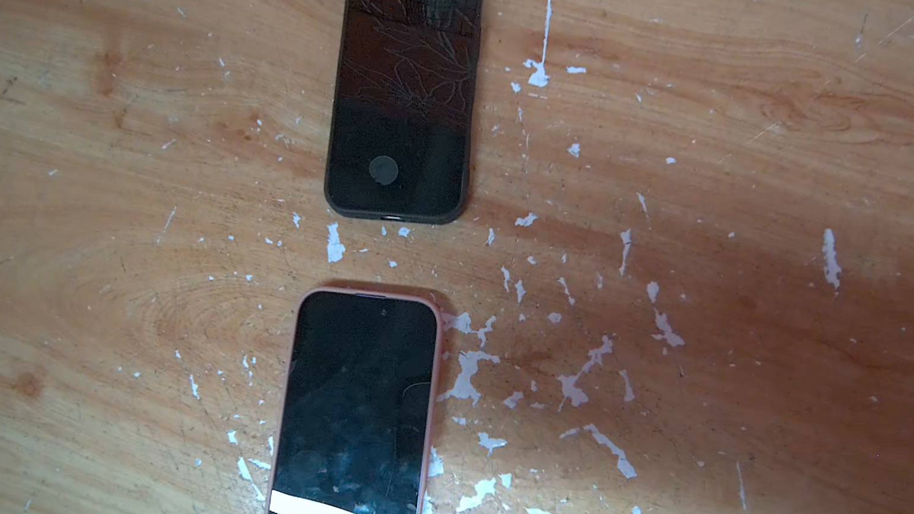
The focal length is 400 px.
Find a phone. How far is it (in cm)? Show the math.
Location: (348, 466)
Opposite edges: (273, 455), (426, 473)
Apparent size = √((426 − 273)² + (473 − 455)²) = 154 px
Actual size ≈ 7.5 cm
Depth = focal length × actual size ÷ apparent size = 400 × 7.5 ÷ 154 = 19.5 cm
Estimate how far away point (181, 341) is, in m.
0.213
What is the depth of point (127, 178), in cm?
22.4
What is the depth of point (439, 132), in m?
0.213
